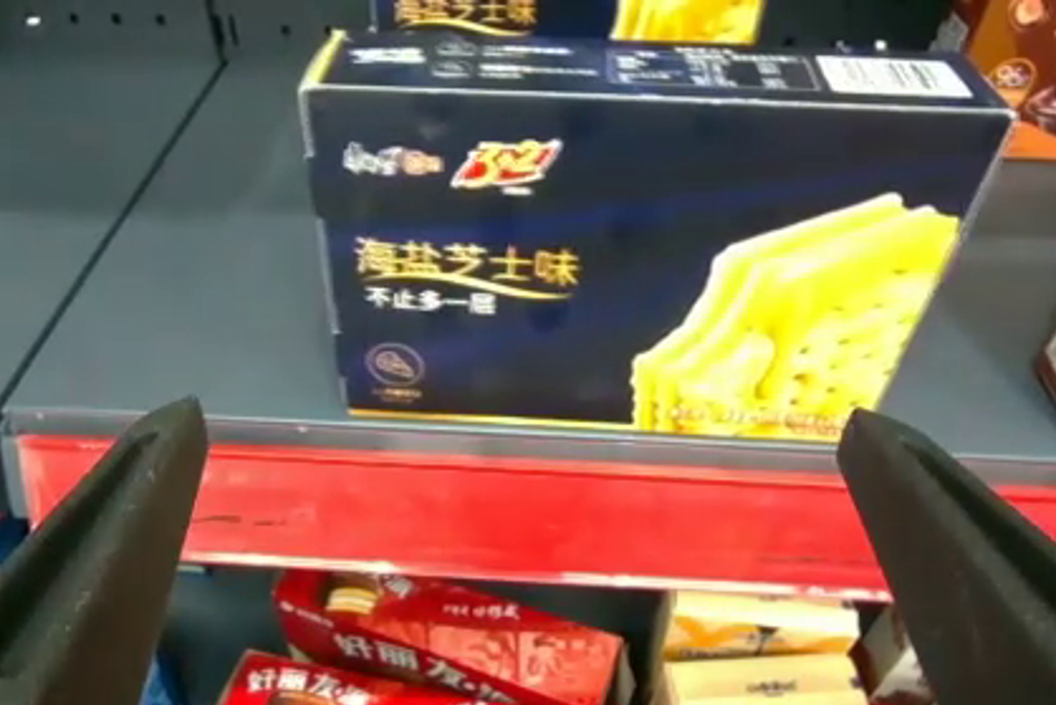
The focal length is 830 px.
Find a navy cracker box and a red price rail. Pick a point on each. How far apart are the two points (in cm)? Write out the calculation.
Navy cracker box: pixel (645, 223), depth: about 19.7 cm
Red price rail: pixel (370, 494), depth: about 25.0 cm
Gap in the image plane: about 9.9 cm
Depth gap = 25.0 - 19.7 = 5.3 cm
Total distance = sqrt(gap in the image plane^2 + depth gap^2) = sqrt(9.9^2 + 5.3^2) = 11.2 cm
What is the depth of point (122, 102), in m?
0.396
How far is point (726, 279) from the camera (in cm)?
20.6
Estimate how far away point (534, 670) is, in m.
0.511
